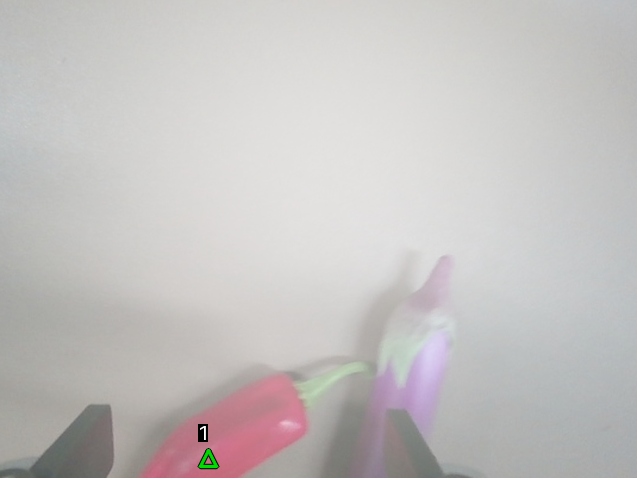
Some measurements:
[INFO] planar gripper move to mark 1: Left: 23 millimeters / down: 39 millimeters.
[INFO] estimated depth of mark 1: 224 millimeters.
